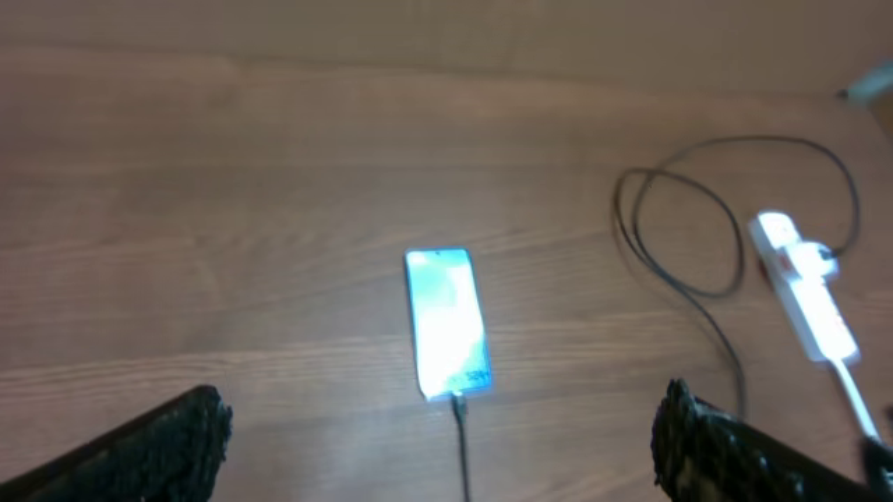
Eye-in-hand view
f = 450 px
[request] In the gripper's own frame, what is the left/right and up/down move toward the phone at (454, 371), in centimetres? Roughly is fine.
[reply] right 1 and down 25
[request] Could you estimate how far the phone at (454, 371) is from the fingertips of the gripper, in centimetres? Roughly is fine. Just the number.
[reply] 39
